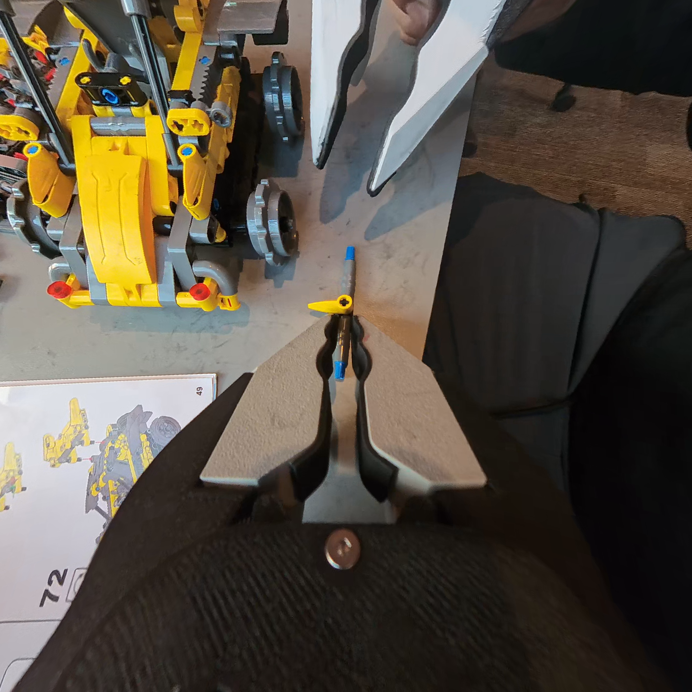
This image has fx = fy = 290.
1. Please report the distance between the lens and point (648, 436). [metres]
0.164 metres
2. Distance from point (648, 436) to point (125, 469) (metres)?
0.278 metres
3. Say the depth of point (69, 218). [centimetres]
12.9 centimetres
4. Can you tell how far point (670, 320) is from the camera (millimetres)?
186 millimetres
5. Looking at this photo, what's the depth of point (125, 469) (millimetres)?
139 millimetres
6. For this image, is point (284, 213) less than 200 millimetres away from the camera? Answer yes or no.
Yes
